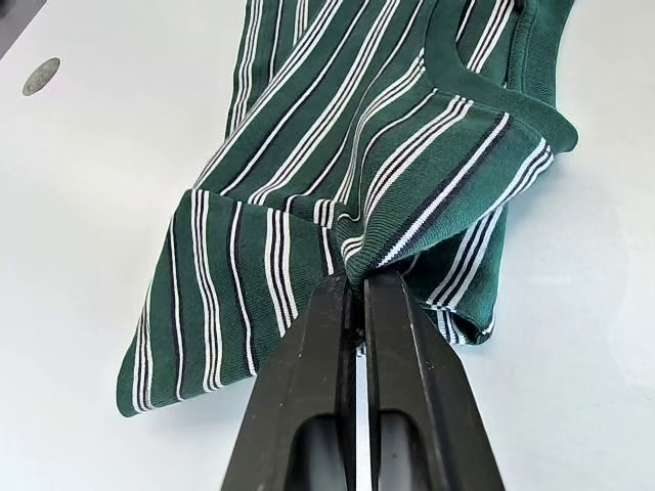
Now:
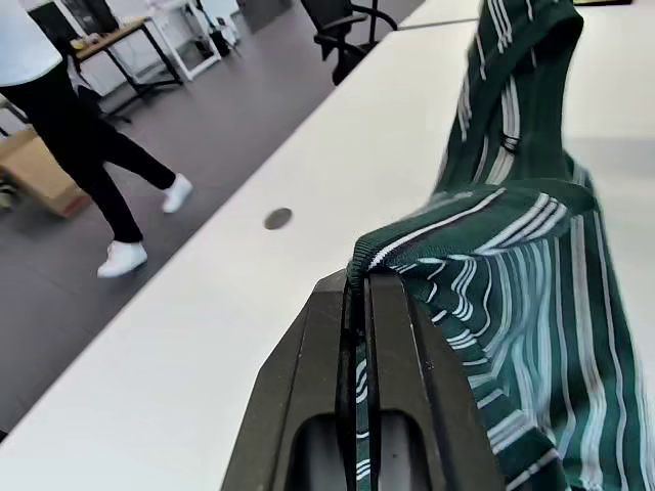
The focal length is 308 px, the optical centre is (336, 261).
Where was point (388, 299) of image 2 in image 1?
on the gripper
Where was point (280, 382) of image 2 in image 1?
on the gripper
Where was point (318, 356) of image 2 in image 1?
on the gripper
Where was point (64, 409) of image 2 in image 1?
out of view
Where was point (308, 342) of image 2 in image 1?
on the gripper
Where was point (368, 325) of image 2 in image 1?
on the gripper
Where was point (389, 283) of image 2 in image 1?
on the gripper
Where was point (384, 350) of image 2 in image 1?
on the gripper
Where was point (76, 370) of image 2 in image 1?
out of view
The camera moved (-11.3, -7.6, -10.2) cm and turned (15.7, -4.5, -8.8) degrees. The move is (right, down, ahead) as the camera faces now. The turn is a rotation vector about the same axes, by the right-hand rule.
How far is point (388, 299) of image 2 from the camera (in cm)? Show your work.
Match in image 1: it moves with the camera, so can't triangulate
Depth by eye ≈ 7.5 cm
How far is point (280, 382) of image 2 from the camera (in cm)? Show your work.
Match in image 1: it moves with the camera, so can't triangulate
Depth by eye ≈ 5.9 cm
